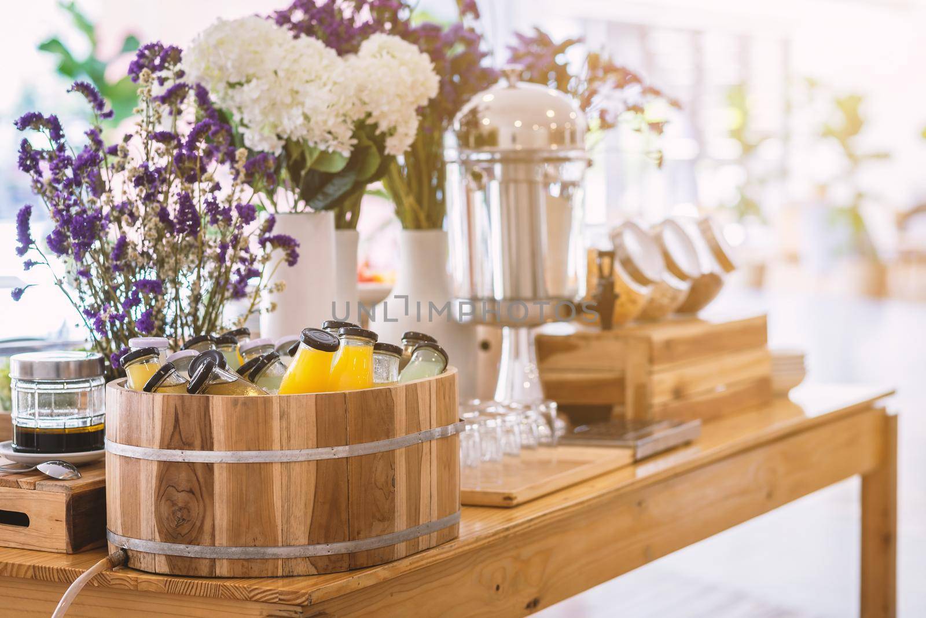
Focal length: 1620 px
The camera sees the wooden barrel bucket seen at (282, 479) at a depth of 1.89 metres.
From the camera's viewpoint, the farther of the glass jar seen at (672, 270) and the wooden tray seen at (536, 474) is the glass jar.
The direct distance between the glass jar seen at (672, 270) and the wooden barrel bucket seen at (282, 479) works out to 1.32 metres.
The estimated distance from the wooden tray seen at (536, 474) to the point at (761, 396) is 0.84 metres.
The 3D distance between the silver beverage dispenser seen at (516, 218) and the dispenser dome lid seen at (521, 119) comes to 0.16 metres.
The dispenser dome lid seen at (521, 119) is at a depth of 2.60 metres.
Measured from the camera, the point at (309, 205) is 2.49 metres away.
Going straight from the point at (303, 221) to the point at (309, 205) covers 0.04 metres.
